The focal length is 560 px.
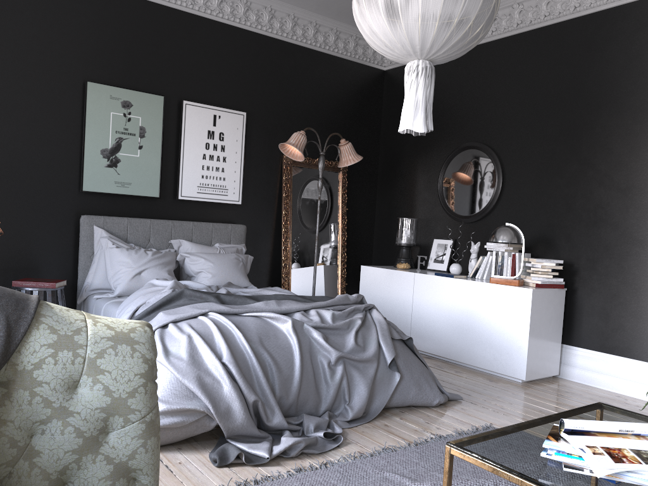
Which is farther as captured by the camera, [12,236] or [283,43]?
[283,43]

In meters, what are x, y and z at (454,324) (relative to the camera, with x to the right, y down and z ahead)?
(1.34, 0.73, 5.77)

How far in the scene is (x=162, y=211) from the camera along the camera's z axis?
5983mm

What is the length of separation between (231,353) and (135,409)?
1.65m

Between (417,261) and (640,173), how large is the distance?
2800mm

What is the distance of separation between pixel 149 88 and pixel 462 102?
3.52 metres

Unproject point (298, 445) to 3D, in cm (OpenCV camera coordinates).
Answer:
(-15, 109, 320)

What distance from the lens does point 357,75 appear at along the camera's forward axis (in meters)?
7.41

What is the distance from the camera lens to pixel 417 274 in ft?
20.3

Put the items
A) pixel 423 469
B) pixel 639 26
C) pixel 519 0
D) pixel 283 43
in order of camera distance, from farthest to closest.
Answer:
pixel 283 43 → pixel 519 0 → pixel 639 26 → pixel 423 469

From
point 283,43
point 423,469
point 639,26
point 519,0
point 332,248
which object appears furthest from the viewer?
point 332,248

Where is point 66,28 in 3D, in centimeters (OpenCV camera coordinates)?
(-244, -213, 530)

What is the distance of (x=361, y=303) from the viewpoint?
4.88m

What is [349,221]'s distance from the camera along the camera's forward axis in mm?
7510

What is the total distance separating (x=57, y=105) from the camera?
17.4 feet

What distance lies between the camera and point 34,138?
17.1ft

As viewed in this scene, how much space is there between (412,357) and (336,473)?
1.53 metres

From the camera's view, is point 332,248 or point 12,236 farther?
point 332,248

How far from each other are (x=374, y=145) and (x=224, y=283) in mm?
3450

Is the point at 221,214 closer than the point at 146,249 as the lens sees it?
No

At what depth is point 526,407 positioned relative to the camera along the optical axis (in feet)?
14.5

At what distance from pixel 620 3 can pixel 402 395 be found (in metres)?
4.07

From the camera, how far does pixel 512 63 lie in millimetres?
6051
